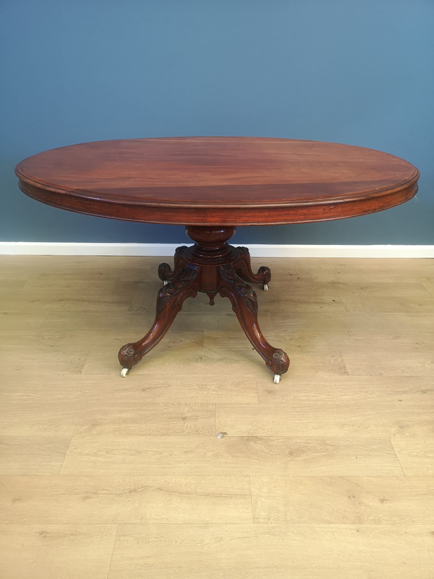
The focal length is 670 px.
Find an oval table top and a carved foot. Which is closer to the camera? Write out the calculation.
Oval table top: at (217, 180), depth: about 224.6 cm
Carved foot: at (250, 318), depth: about 265.3 cm
Comparison: 224.6 < 265.3
Closer: oval table top
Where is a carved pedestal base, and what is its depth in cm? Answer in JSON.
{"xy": [210, 281], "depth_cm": 273.3}
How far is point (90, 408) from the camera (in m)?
2.445
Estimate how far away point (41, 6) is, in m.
3.161
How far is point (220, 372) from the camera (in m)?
2.640
